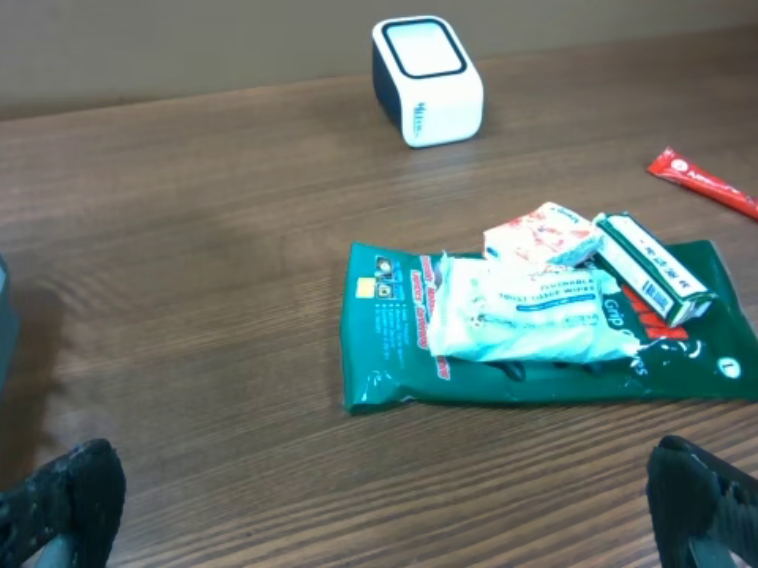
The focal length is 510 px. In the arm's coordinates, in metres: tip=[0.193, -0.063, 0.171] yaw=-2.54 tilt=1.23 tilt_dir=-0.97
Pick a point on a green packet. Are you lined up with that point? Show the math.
Green packet: at (514, 382)
Spot straight below the gripper: below the picture
Error right in the picture ~ 0.081 m
Error up in the picture ~ 0.135 m
Picture right, in the arm's axes = (cos(yaw), sin(yaw)) = (cos(-2.54), sin(-2.54)) = (-0.824, -0.566)
Picture up, in the arm's axes = (-sin(yaw), cos(yaw)) = (0.566, -0.824)
Move = error right * picture right + error up * picture up = 0.081 * (-0.824, -0.566) + 0.135 * (0.566, -0.824) = (0.010, -0.157) m
New position = tip + move = (0.193, -0.063) + (0.010, -0.157) = (0.203, -0.220) m
Distance to move = sqrt(0.010**2 + (-0.157)**2) = 0.157 m
Lined up (within 0.02 m)? 0.157 >= 0.02, so no
